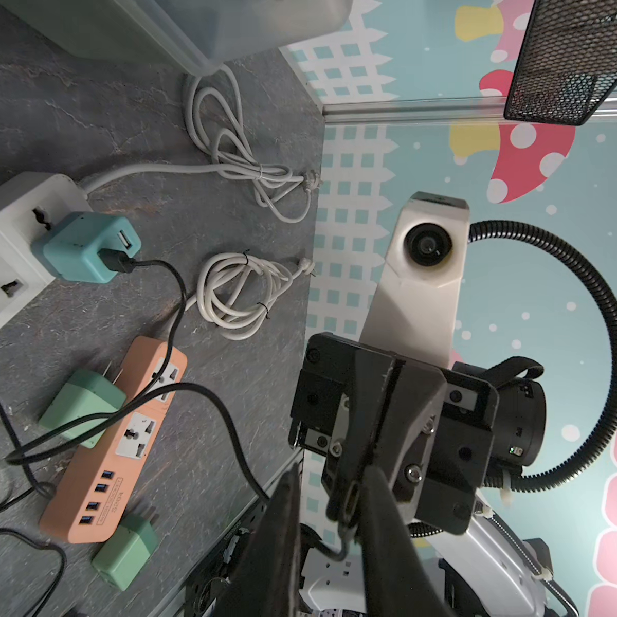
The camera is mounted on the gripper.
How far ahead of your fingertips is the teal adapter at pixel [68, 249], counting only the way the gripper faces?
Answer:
The teal adapter at pixel [68, 249]: 13.4 cm.
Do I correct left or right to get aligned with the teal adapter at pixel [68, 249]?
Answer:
The answer is left.
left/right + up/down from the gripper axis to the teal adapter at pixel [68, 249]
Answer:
The gripper should go 15.5 cm left and 2.0 cm up.
